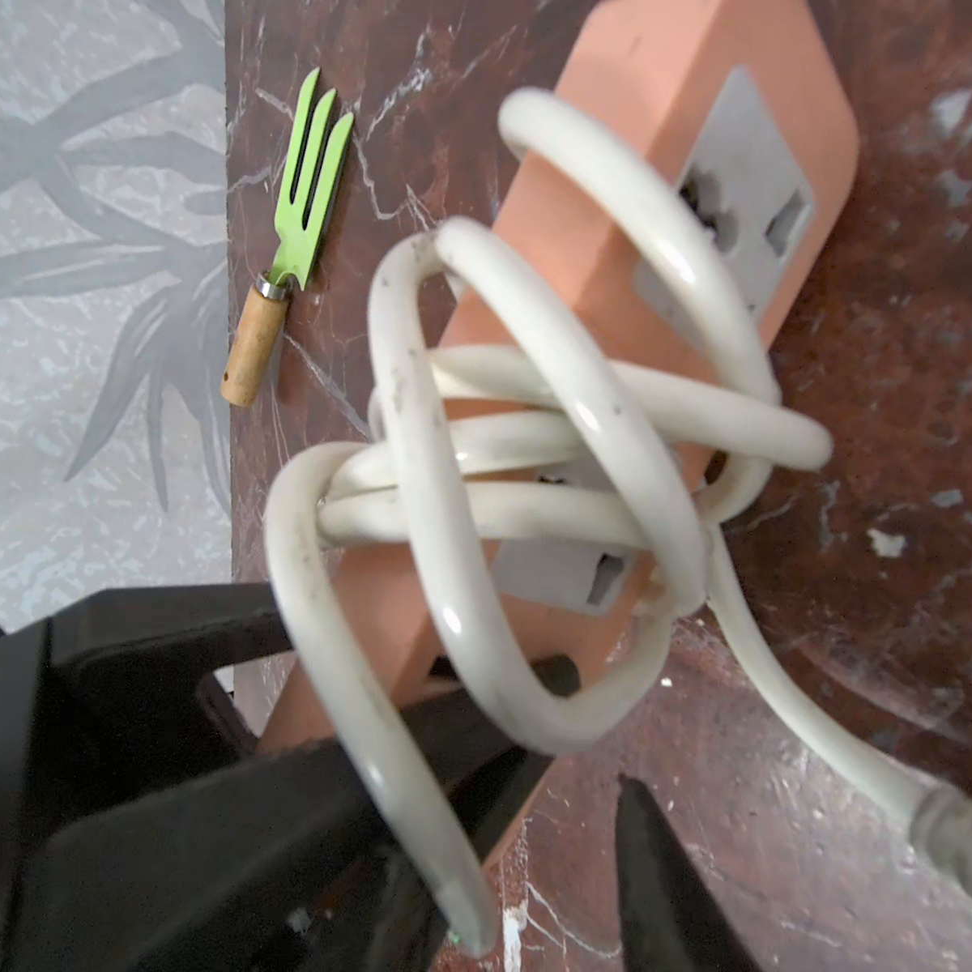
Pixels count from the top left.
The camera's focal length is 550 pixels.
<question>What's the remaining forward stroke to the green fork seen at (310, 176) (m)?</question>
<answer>The green fork seen at (310, 176) is 0.269 m ahead.</answer>
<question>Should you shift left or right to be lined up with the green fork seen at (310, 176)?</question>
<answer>Pretty sure it's left.</answer>
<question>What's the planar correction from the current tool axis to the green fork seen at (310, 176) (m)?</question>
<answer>The in-plane displacement from the gripper axis to the green fork seen at (310, 176) amounts to 0.117 m left and 0.097 m up.</answer>
